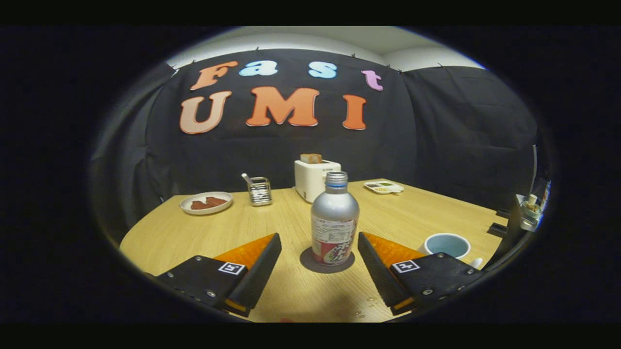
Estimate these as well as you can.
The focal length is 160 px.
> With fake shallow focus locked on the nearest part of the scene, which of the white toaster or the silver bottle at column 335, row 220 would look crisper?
The silver bottle.
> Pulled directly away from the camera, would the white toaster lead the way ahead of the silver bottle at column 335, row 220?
Yes.
